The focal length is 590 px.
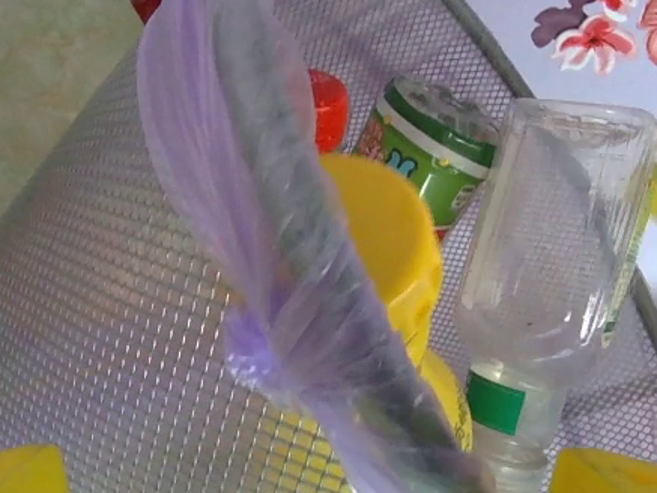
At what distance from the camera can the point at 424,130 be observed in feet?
0.791

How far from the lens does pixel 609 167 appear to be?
0.695 feet

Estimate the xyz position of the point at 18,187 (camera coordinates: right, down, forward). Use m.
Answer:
(-0.202, -0.039, 0.375)

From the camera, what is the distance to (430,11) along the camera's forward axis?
0.265 meters

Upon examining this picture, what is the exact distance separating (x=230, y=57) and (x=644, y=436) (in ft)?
0.772

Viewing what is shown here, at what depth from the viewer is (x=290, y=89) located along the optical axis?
0.091 m

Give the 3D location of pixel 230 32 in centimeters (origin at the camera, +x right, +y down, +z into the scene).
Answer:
(-1.6, -3.4, 9.3)

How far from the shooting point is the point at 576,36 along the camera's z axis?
0.492 metres

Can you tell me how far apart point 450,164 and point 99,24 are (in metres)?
0.405

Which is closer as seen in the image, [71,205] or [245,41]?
[245,41]

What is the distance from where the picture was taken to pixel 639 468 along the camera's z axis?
0.081 m

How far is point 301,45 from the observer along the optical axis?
0.835 ft

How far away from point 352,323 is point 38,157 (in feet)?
1.255

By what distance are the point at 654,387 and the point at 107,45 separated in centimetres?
48.2

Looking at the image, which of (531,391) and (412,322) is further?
(531,391)

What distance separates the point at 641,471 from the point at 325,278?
0.049 metres

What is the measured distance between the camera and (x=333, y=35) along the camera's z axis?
0.259m

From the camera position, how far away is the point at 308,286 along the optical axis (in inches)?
3.30

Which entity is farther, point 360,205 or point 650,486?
point 360,205

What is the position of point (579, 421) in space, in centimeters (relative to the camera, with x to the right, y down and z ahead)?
(11.0, 7.7, 26.3)

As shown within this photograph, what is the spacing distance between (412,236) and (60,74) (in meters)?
0.425

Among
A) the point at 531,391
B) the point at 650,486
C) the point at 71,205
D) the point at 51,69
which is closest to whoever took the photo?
the point at 650,486

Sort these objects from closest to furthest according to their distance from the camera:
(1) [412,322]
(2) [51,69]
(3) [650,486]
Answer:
1. (3) [650,486]
2. (1) [412,322]
3. (2) [51,69]
